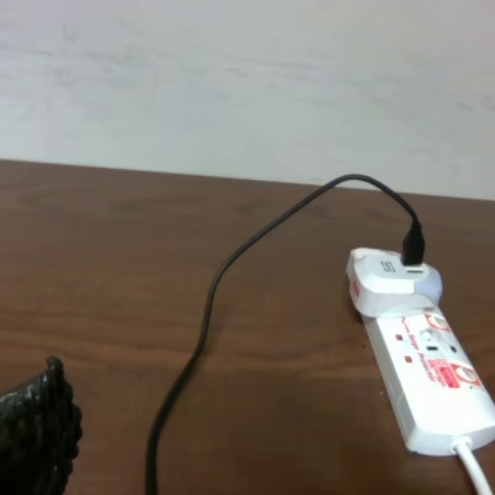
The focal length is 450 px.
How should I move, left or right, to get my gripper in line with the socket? Right
